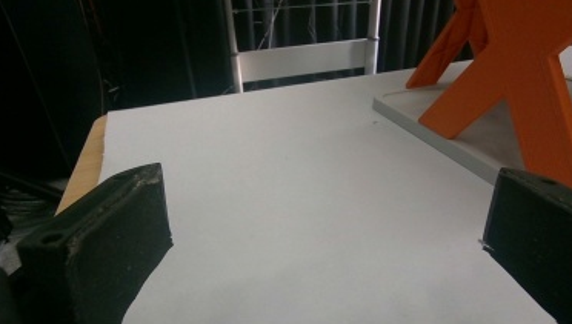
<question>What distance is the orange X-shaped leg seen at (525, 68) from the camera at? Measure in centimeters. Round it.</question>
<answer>around 18 centimeters</answer>
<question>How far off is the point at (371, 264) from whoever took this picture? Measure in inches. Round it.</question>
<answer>around 7 inches</answer>
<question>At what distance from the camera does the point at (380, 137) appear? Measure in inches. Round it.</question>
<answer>around 11 inches</answer>
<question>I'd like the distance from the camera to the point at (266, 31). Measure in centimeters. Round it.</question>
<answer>around 234 centimeters</answer>
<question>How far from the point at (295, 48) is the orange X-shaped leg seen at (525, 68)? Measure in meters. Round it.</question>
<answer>around 1.79 meters</answer>
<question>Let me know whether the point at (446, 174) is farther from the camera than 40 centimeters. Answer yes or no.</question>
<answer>no</answer>
